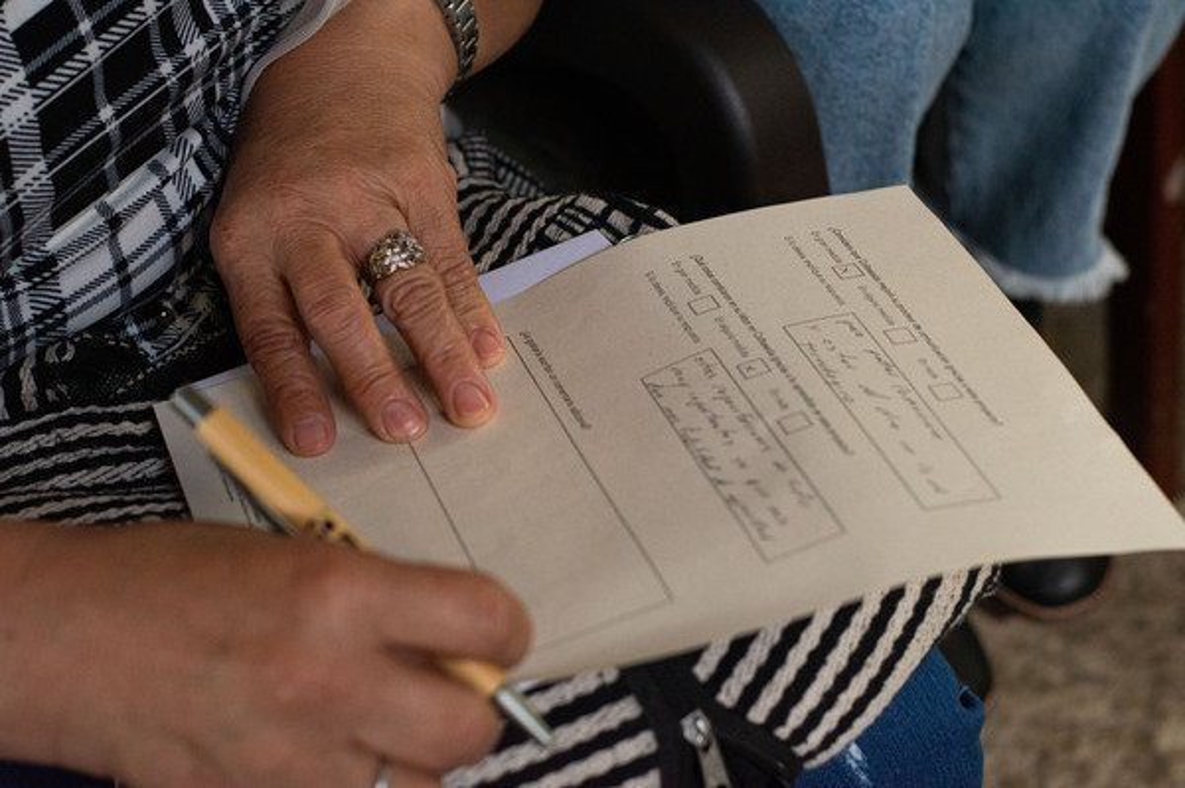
In the real world, how long is the yellow pencil at pixel (322,526)? -> roughly 0.148 meters
What's the camera's distance to the black shoe at pixel (1053,585)? -> roughly 1.162 meters
How wide is the yellow pencil at pixel (322,526), for grasping purposes? -> roughly 0.009 meters
